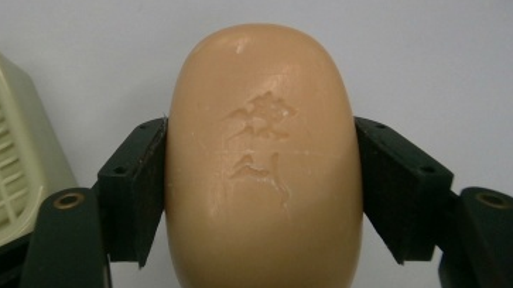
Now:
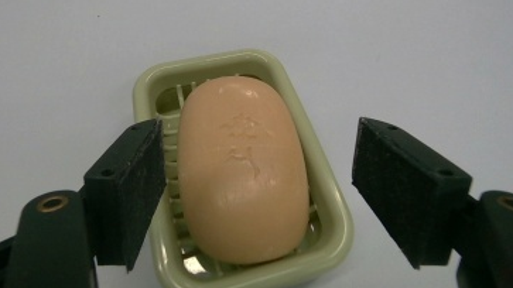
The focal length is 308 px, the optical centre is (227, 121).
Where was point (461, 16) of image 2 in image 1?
out of view
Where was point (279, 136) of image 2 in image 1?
moved
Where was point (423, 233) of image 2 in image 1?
on the gripper
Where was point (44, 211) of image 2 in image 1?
on the gripper
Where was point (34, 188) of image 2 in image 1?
out of view
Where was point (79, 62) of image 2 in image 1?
out of view
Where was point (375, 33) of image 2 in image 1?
out of view
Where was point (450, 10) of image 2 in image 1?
out of view
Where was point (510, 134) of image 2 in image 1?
hidden
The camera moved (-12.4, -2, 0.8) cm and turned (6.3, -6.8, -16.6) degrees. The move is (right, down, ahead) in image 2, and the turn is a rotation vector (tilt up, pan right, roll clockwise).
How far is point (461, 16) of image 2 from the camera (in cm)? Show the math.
In image 1: out of view, so can't triangulate
Depth ≈ 25.0 cm
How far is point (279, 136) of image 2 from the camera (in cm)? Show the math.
In image 1: it moved, so can't triangulate
Depth ≈ 13.5 cm
